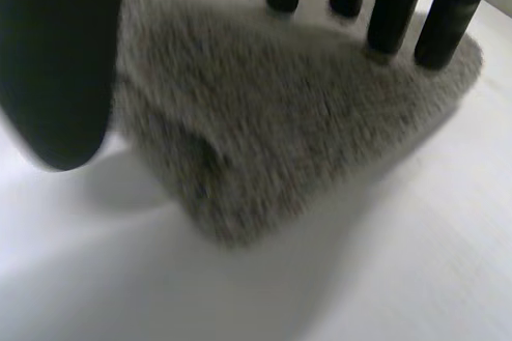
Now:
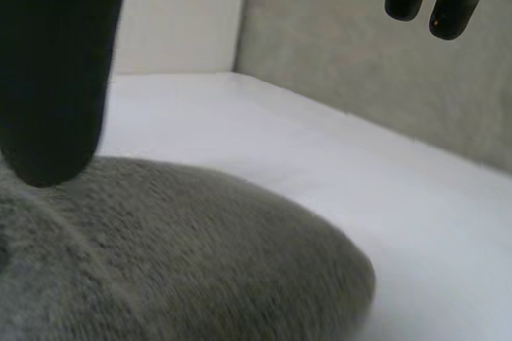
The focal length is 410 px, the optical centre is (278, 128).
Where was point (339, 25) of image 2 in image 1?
out of view
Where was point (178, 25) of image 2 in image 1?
out of view
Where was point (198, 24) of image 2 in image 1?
out of view
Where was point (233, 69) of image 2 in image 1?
out of view
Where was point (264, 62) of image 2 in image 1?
out of view
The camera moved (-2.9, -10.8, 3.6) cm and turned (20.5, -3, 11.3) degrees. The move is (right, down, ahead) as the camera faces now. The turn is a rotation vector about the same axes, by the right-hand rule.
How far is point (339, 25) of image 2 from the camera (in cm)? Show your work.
Match in image 1: out of view, so can't triangulate
Depth: about 78.8 cm
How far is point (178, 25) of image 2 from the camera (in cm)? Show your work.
Match in image 1: out of view, so can't triangulate
Depth: about 83.8 cm
